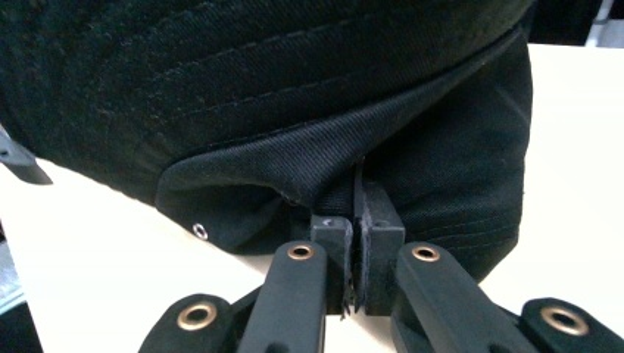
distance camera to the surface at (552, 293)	16.3 cm
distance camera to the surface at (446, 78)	7.5 cm
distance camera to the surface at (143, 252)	23.4 cm
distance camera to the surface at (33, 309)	21.0 cm
